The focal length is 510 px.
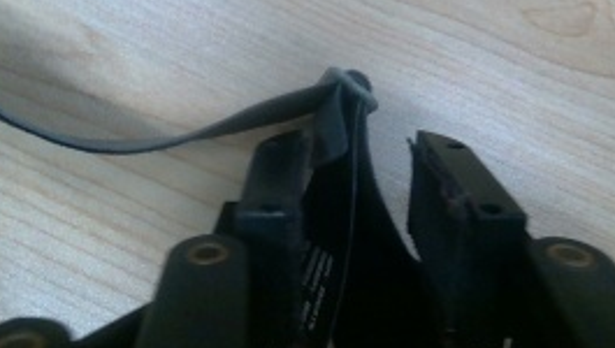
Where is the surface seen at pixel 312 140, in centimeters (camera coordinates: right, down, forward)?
(0.1, -0.6, 9.6)

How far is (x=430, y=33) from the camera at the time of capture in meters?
0.129

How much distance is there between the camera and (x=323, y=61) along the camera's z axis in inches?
4.91

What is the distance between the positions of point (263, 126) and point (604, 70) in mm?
94

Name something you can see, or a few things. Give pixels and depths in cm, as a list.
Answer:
- strap [112, 147]: 11.5 cm

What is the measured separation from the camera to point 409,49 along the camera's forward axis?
12.8 centimetres

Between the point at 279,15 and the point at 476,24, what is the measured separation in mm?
52

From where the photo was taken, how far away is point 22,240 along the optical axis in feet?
0.366

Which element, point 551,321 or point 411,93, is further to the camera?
point 411,93

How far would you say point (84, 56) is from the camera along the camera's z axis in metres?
0.118

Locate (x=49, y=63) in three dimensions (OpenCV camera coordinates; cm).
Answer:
(-6.0, -2.6, 11.6)

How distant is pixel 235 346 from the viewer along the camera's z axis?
0.177 feet

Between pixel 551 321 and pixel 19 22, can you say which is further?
pixel 19 22

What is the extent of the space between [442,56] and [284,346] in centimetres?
8.6

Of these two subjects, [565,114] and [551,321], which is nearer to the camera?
[551,321]

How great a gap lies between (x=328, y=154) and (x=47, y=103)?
69mm

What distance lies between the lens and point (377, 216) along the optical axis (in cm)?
9.8

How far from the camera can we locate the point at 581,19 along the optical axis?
0.135 m
